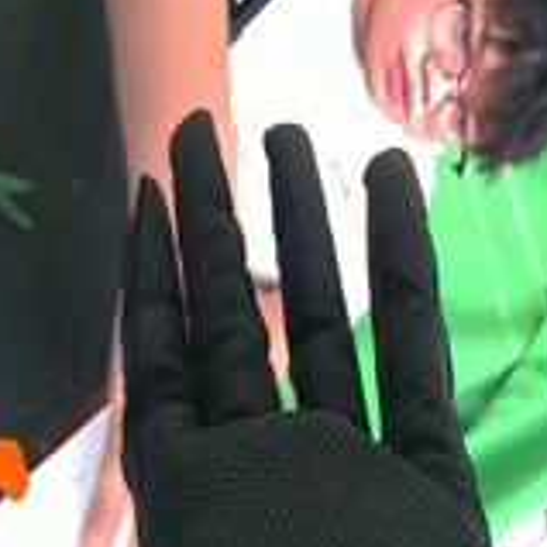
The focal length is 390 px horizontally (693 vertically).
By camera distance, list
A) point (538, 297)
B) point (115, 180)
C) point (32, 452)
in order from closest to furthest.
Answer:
1. point (32, 452)
2. point (115, 180)
3. point (538, 297)

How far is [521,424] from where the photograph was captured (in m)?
1.276

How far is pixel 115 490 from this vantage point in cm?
24.1

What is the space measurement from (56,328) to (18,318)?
0.073 feet

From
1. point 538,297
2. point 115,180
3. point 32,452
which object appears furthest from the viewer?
point 538,297

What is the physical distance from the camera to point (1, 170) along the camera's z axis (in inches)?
9.01

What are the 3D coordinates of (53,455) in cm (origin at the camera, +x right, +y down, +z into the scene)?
(-12.0, 5.6, 22.2)

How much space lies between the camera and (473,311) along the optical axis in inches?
50.80

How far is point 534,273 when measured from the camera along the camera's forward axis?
1.247 meters

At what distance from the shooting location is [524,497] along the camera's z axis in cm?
127.8

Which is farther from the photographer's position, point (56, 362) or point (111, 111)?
point (111, 111)

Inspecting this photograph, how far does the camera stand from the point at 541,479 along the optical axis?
1.260 meters

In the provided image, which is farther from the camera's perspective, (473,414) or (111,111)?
(473,414)

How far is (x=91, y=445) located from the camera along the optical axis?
24.4 centimetres

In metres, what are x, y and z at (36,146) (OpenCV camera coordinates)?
(-0.152, -0.046, 0.254)

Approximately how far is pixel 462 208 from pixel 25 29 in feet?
4.236

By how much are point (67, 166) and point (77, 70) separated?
0.057 m

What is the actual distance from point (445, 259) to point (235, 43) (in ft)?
3.344

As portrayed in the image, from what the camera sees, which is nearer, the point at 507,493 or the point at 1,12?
the point at 1,12

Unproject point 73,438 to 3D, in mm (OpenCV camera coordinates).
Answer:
(-115, 54, 235)

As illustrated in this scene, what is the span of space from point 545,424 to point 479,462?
0.220 metres

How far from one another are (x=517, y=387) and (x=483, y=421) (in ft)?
0.423

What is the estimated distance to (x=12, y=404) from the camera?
0.680 feet
